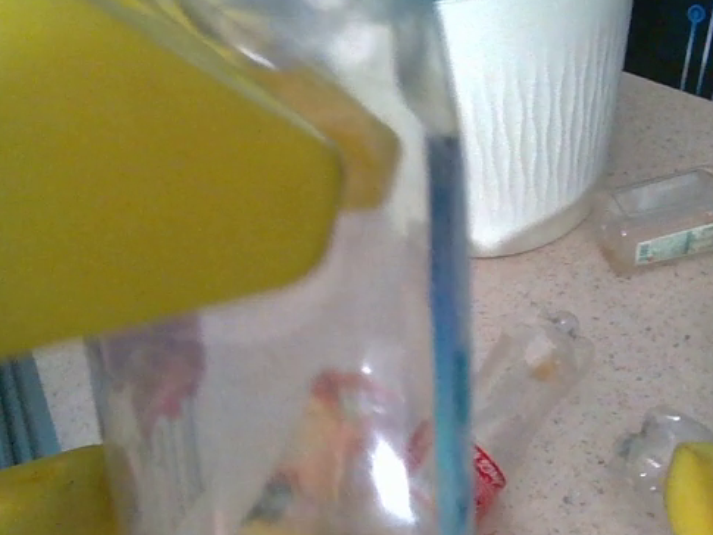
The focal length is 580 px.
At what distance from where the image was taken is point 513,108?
0.38 metres

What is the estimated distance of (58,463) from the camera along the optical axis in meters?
0.09

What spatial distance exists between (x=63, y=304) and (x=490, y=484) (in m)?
0.33

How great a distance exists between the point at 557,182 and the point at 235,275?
16.99 inches

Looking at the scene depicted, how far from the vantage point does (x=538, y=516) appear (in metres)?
0.36

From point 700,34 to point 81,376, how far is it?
2.256ft

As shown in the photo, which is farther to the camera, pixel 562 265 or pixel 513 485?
pixel 562 265

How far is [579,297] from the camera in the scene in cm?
45.9

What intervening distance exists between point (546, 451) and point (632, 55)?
1.582ft

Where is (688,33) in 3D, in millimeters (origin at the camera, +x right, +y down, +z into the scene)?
(340, -240, 563)

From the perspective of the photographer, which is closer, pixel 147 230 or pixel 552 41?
pixel 147 230

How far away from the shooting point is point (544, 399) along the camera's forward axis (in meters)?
0.41

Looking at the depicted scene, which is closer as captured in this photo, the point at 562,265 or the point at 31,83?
the point at 31,83

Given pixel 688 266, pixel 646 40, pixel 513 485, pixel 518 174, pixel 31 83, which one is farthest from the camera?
pixel 646 40

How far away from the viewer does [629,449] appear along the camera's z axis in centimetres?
33.5

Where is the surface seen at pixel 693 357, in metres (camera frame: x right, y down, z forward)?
(0.243, 0.065, 0.401)

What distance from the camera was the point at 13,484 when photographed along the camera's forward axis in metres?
0.08

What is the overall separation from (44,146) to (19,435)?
1.880ft

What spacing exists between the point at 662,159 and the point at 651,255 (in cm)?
15.2

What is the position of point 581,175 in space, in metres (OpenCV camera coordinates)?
(0.183, -0.075, 0.458)

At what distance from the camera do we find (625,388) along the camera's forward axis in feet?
1.31

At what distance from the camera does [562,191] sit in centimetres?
45.4

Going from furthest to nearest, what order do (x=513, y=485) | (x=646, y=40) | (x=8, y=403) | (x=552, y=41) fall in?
(x=646, y=40) > (x=8, y=403) > (x=513, y=485) > (x=552, y=41)
